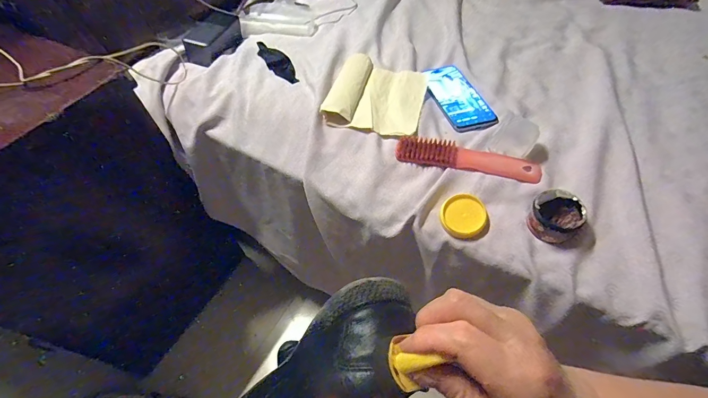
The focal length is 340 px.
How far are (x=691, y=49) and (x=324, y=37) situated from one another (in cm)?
67.6

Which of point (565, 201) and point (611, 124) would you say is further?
point (611, 124)

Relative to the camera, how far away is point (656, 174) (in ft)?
1.442

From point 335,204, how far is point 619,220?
356 mm

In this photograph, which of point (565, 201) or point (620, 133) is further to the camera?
point (620, 133)

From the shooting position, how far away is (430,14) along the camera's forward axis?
732 mm

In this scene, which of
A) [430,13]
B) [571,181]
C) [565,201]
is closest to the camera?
[565,201]

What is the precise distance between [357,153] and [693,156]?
45.7 centimetres

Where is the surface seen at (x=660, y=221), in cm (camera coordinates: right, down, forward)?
(36.7, 2.6, 40.6)

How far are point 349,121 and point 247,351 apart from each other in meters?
0.622

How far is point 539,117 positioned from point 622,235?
0.696ft

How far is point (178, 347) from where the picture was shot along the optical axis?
29.06 inches

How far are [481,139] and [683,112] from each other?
0.316 metres

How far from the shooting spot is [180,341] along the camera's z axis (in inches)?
29.47

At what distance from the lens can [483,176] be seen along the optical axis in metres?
0.453

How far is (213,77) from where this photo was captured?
588 millimetres

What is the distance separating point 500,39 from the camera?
0.670 meters

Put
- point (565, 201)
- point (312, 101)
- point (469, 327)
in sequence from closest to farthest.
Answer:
1. point (469, 327)
2. point (565, 201)
3. point (312, 101)

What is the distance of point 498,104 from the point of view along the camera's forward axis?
0.539m

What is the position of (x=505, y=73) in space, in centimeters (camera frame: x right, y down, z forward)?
(26.6, -22.0, 59.5)

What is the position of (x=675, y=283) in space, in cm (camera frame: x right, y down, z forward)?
(34.9, 9.1, 36.8)

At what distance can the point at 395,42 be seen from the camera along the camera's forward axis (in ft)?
2.178

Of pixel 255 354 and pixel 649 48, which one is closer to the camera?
pixel 649 48
